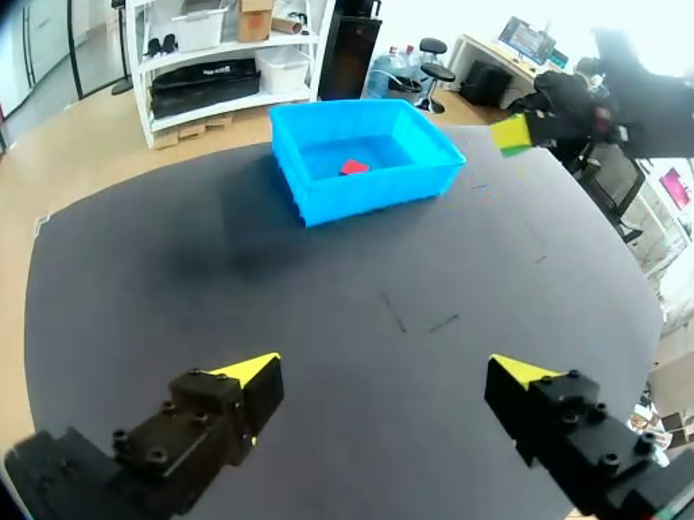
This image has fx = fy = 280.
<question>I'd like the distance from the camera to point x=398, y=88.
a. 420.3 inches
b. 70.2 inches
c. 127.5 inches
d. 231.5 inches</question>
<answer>b</answer>
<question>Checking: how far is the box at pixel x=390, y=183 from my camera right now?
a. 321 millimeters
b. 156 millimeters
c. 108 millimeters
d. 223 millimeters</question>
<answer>a</answer>
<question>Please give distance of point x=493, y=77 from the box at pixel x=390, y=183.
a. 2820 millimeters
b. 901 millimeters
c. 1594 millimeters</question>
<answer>a</answer>
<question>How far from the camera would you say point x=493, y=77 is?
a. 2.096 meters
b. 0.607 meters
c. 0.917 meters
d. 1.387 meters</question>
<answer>a</answer>
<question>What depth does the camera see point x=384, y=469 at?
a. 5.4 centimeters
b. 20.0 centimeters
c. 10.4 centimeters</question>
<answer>b</answer>
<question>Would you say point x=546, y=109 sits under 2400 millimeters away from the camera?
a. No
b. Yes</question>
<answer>b</answer>
